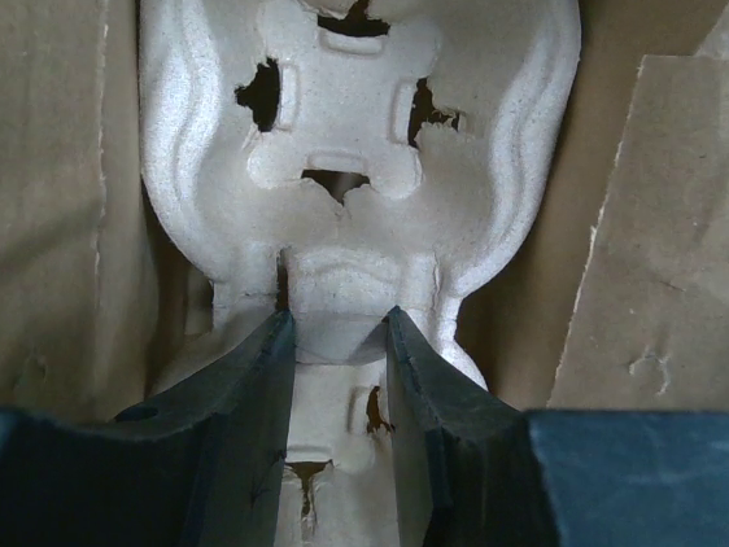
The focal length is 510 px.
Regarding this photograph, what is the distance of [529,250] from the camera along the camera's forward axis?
141 mm

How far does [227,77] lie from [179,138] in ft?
0.06

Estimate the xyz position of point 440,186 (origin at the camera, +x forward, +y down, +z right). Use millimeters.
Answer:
(147, -25, 22)

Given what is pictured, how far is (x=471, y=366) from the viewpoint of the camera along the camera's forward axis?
0.494 feet

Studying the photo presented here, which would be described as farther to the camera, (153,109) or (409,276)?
(409,276)

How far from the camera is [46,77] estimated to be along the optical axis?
0.288 feet

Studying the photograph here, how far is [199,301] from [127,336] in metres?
0.03

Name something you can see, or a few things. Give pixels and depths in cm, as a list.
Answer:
- pale moulded-pulp cup carrier (349,106): 14.4 cm

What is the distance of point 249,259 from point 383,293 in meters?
0.04

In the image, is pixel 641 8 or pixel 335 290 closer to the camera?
pixel 641 8

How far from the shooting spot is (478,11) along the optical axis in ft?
0.41

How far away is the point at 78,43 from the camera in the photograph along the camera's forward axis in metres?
0.10

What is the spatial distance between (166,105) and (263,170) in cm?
3.3

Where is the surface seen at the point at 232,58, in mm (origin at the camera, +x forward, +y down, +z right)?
(121, -52, -32)

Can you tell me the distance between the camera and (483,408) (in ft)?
0.25

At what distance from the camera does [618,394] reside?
0.11m

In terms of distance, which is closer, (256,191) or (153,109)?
(153,109)

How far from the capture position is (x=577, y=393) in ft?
0.39
